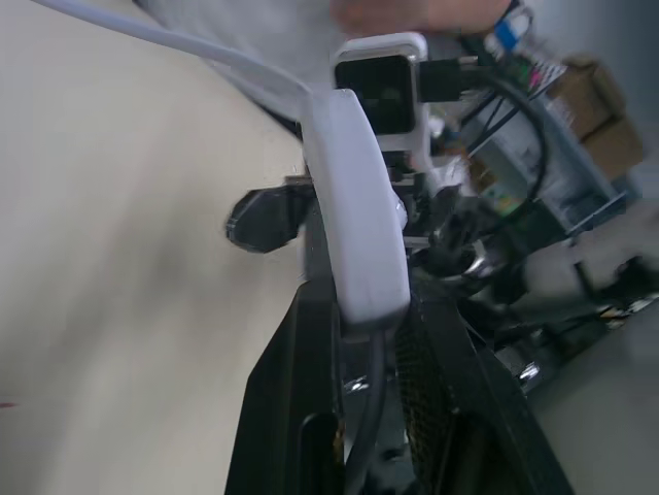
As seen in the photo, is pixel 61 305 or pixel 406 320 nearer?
pixel 406 320

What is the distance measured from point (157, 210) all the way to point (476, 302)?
10.98 inches

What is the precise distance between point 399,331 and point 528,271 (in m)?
0.31

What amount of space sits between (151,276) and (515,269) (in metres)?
0.30

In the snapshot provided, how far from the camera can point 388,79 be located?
0.20 metres

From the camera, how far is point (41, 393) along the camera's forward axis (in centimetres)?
18.9

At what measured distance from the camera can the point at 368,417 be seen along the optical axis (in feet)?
0.28

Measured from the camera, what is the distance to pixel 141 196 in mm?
327

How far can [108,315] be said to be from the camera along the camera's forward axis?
9.61 inches

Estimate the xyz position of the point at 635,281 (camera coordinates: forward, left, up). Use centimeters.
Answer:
(30.4, -23.2, -2.4)

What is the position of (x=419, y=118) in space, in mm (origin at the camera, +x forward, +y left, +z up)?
(206, -46, 67)

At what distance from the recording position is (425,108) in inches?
8.18

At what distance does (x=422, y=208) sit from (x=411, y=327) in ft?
0.47

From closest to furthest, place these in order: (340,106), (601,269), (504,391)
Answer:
(504,391), (340,106), (601,269)

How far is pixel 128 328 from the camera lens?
24.8 cm

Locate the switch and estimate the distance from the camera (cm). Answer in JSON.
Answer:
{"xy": [359, 218], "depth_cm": 7.8}

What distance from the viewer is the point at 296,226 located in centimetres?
17.9

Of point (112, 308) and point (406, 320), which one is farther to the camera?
point (112, 308)
